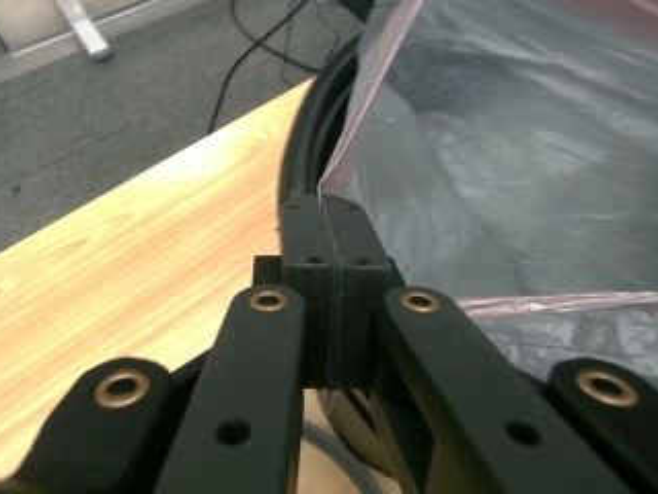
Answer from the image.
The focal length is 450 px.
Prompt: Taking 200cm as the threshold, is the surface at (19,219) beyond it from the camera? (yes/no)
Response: no

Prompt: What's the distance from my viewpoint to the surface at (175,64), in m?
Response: 1.450m

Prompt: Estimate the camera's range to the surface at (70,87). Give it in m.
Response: 1.363m

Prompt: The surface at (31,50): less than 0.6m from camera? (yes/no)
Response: no

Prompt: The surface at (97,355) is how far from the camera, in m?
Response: 0.382m

